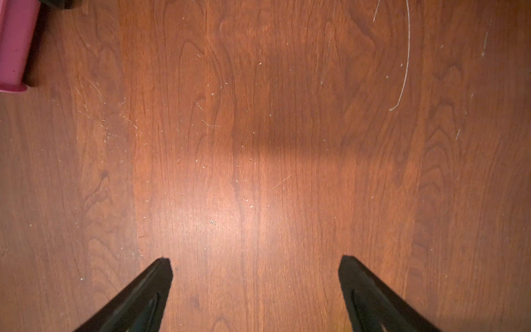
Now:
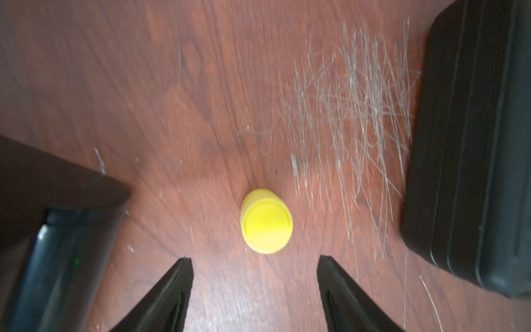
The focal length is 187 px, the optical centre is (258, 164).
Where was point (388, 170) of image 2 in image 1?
out of view
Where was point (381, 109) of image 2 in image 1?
out of view
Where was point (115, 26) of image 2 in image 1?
out of view
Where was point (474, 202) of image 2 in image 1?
out of view
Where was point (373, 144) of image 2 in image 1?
out of view
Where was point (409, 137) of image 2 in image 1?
out of view
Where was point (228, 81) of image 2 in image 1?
out of view
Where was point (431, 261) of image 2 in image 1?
out of view
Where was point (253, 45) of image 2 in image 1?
out of view
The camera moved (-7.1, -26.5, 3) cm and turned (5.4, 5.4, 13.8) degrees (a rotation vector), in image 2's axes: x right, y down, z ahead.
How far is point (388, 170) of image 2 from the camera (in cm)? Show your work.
Same point in image 1: out of view, so can't triangulate
Estimated depth ~ 16.0 cm
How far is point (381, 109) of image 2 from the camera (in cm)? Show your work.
Same point in image 1: out of view, so can't triangulate
Estimated depth ~ 15.9 cm
